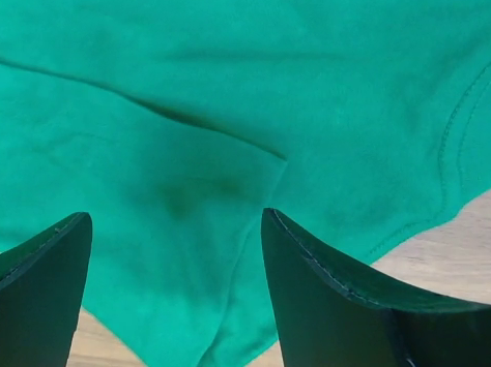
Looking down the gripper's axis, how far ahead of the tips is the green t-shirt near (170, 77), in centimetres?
Approximately 6.1 cm.

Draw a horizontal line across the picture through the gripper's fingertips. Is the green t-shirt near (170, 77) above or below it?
Above.

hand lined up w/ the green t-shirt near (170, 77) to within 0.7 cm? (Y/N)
N.

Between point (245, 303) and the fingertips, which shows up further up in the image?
The fingertips.

